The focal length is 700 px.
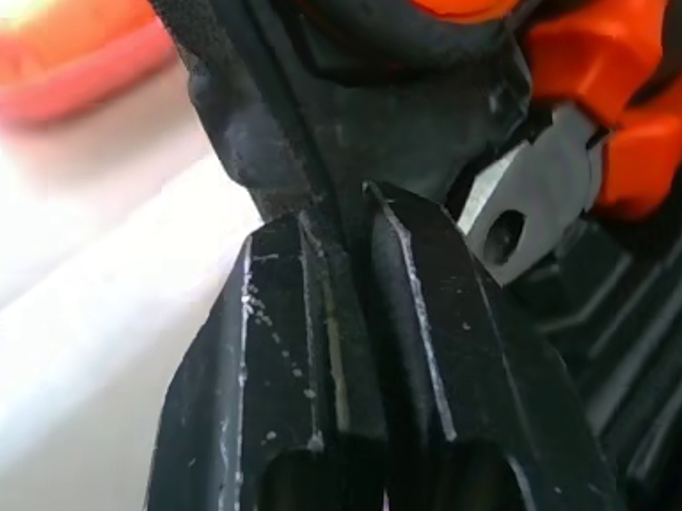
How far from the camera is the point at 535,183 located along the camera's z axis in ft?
0.380

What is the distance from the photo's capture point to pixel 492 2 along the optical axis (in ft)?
0.328

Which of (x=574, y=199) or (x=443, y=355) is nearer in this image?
(x=443, y=355)

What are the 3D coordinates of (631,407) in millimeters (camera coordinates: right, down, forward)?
(46, 24, 118)

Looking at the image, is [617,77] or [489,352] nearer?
[489,352]

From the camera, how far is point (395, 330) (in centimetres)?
7.0

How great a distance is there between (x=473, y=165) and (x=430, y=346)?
0.054 meters

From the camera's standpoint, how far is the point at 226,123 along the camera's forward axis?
0.092 meters

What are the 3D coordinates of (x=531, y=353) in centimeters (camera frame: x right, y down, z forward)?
(1.7, 0.9, 6.6)

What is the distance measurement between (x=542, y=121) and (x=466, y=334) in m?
0.064

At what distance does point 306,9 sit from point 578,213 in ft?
0.205

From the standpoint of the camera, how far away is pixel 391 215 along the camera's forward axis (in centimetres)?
8.1

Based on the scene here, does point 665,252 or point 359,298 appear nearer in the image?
point 359,298

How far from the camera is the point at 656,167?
12.8 centimetres

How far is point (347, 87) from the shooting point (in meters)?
0.095

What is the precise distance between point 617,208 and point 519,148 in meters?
0.029

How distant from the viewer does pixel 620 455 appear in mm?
114

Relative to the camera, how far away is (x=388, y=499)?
69 millimetres

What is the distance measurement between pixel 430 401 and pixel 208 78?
50 millimetres

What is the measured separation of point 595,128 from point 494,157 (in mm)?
23

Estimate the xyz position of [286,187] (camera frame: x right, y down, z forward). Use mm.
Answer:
(-7, -9, 93)
